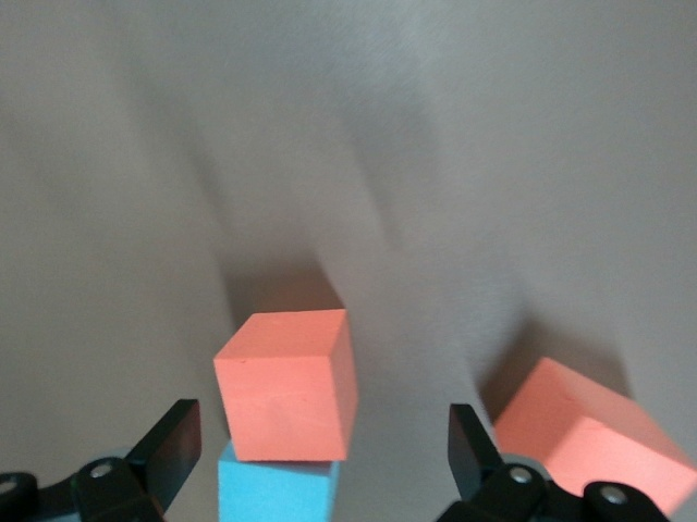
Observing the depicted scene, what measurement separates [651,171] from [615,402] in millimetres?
126

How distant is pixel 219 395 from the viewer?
0.285 meters

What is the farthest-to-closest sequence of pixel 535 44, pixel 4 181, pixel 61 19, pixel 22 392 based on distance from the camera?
pixel 22 392 > pixel 4 181 > pixel 61 19 > pixel 535 44

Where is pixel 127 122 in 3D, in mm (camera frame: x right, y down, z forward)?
(-130, -83, 242)

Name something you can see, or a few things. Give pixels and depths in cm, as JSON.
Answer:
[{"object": "orange block", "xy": [290, 384], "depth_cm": 20.8}]

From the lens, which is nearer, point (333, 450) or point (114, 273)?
point (333, 450)

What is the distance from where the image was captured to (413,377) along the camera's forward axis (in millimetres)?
264

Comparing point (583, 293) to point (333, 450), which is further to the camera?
point (583, 293)

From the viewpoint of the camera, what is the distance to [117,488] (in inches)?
3.80

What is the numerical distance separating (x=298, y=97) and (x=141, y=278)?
0.496 feet

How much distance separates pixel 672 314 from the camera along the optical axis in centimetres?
23.5

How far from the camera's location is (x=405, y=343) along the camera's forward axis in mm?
259

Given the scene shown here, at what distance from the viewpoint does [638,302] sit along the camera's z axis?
0.235 m

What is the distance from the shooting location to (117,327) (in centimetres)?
28.0

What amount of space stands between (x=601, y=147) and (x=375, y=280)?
139 mm

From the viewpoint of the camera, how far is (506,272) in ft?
0.786

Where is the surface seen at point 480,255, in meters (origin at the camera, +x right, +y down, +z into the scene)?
(0.073, -0.006, 0.239)

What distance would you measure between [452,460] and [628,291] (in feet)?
0.521
